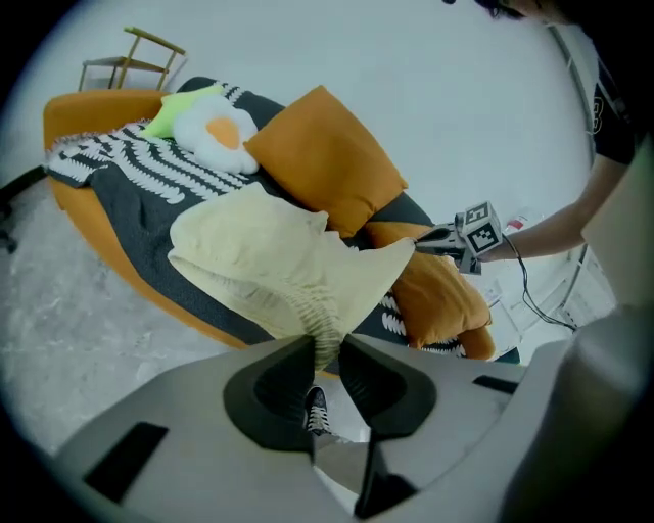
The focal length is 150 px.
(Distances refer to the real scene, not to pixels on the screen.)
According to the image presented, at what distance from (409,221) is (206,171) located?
86.1cm

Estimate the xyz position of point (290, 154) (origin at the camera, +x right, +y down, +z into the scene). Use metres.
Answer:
(-0.124, -0.356, 0.459)

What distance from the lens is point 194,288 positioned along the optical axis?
0.647 ft

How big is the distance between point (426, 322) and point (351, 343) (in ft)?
1.344

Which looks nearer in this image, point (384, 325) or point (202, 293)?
point (202, 293)

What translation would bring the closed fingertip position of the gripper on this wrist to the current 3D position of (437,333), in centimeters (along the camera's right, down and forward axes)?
(30.6, 15.8, 24.8)

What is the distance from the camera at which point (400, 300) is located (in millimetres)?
450

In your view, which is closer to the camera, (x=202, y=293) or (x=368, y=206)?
(x=202, y=293)

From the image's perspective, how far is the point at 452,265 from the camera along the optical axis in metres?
0.504

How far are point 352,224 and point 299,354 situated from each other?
0.526m

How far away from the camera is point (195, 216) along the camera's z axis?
211 mm

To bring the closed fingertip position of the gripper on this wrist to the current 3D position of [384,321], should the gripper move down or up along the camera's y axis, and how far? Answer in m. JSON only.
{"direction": "down", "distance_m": 0.112}

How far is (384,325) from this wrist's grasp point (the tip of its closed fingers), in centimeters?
32.0

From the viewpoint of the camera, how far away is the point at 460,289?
0.415 m

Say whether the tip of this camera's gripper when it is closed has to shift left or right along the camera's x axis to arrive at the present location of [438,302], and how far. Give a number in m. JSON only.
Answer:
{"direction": "right", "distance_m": 0.321}

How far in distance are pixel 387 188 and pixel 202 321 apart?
666 mm

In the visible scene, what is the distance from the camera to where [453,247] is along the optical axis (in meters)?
0.283

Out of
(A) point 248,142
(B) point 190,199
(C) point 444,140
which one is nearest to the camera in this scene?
(B) point 190,199

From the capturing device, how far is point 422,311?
1.291ft

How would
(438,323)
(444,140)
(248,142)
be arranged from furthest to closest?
1. (444,140)
2. (248,142)
3. (438,323)

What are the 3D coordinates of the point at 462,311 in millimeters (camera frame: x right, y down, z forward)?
(418, 161, 374)

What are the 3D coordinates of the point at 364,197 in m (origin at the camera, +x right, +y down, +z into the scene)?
(0.132, -0.221, 0.521)

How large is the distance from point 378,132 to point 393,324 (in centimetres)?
79.2

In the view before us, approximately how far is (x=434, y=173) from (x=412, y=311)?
0.727m

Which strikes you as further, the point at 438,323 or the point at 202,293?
the point at 438,323

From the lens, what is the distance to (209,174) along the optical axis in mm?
350

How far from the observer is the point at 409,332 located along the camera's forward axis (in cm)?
38.5
